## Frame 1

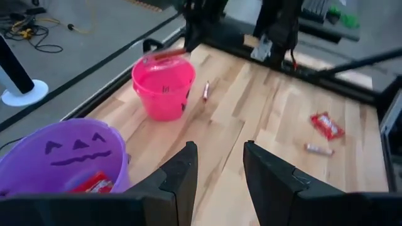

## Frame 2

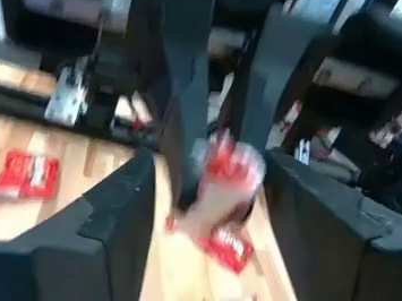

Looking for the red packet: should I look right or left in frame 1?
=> Right.
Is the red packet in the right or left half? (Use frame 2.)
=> Left.
